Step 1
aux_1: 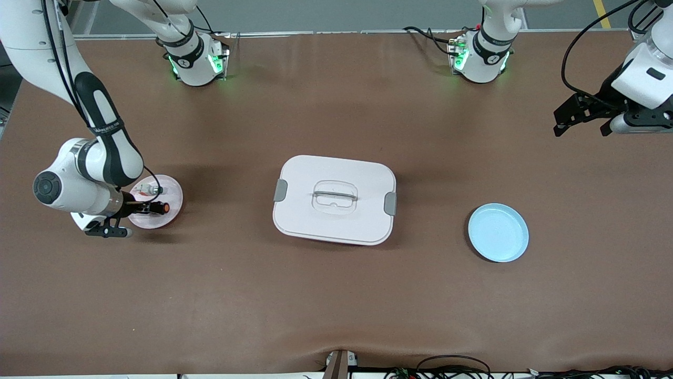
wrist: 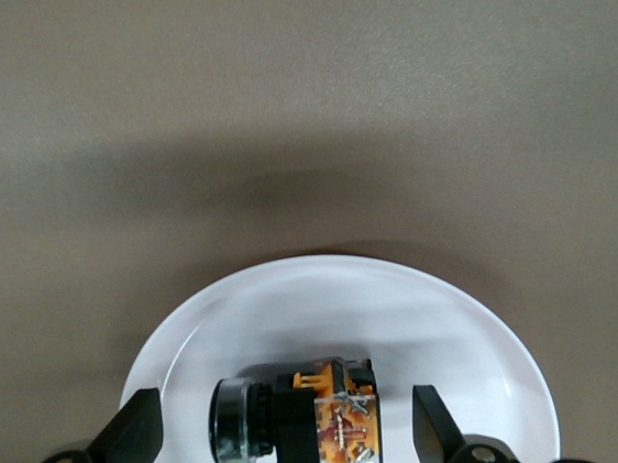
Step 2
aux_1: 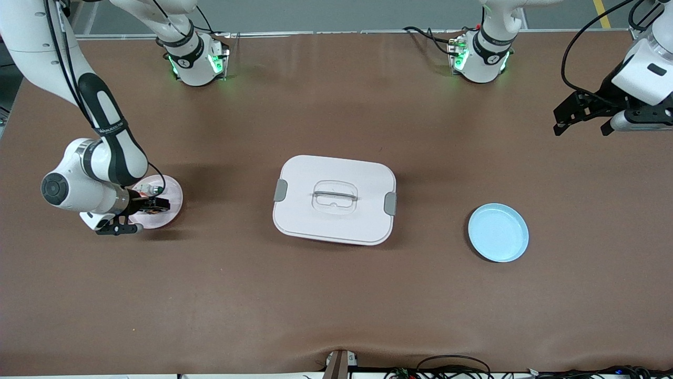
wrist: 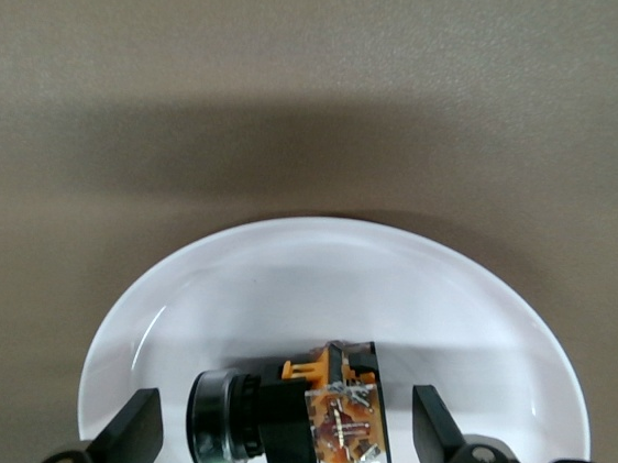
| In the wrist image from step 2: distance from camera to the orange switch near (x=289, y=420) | 13.4 centimeters |
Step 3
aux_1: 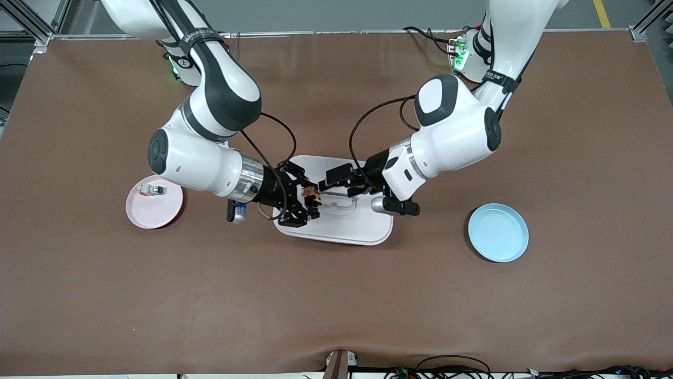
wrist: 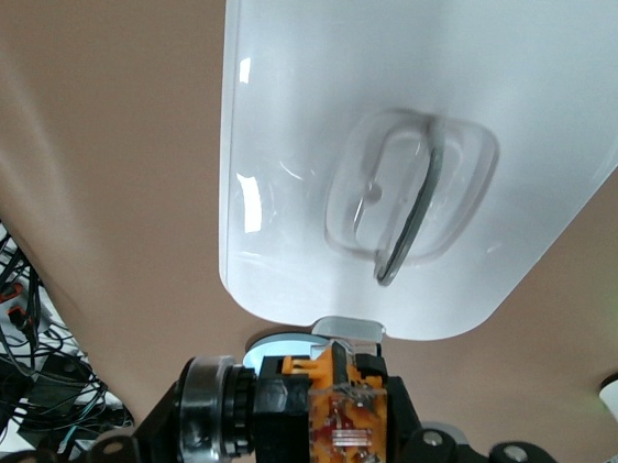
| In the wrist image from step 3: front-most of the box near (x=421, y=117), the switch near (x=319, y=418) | the switch |
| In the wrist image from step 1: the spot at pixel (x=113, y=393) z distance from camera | 19.8 centimeters |
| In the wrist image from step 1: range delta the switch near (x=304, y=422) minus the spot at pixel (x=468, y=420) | -2.4 centimeters |
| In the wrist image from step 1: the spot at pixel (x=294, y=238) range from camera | 17.5 centimeters |
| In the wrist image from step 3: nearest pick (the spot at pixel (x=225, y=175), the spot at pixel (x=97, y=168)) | the spot at pixel (x=225, y=175) |
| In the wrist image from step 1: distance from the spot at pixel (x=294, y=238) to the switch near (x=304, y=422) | 7.1 centimeters |
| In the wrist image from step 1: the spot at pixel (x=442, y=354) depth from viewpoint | 17.5 centimeters |
